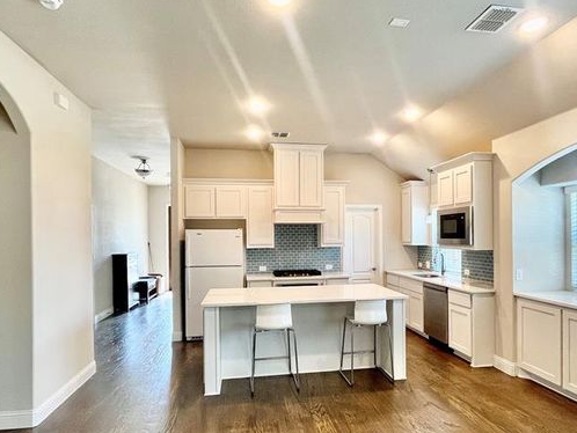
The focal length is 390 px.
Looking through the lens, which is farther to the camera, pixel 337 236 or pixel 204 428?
pixel 337 236

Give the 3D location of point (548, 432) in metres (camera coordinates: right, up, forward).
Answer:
(1.94, -1.62, 2.70)

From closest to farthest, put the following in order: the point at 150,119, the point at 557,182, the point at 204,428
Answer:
the point at 204,428 → the point at 557,182 → the point at 150,119

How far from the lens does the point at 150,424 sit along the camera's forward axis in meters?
3.04

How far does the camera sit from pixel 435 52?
119 inches

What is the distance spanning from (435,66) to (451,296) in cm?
271

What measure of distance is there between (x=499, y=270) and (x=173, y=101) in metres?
3.93

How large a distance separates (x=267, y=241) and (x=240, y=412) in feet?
9.79

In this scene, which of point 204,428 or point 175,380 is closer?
point 204,428

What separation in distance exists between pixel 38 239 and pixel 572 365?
4.54 meters

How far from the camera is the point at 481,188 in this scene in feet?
14.0

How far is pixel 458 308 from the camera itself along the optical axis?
444cm

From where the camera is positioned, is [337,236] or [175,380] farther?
[337,236]

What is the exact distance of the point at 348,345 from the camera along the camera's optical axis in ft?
13.7

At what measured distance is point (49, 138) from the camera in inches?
134

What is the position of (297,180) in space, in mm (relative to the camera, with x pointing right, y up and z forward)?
(148, 509, 5741)

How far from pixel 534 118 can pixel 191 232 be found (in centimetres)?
431

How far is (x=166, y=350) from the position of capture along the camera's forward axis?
5111 millimetres

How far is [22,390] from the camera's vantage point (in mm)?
3002

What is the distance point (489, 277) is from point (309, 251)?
2.69m

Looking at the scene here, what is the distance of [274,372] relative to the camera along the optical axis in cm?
403

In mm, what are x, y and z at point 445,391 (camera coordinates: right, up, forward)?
(1484, -1661, 3482)

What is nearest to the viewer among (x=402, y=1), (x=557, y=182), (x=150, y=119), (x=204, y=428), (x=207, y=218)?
(x=402, y=1)
